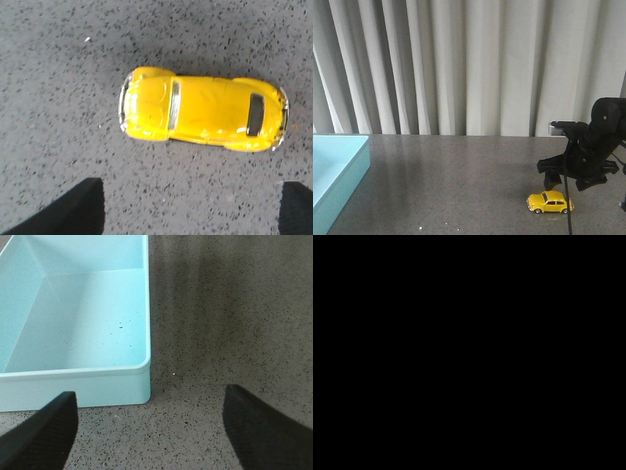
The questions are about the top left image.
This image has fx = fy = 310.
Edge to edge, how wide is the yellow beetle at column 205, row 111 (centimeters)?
About 4.1 centimeters.
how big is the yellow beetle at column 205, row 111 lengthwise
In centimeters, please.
About 11.0 centimeters.
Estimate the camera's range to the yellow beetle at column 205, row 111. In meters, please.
About 0.183 meters.
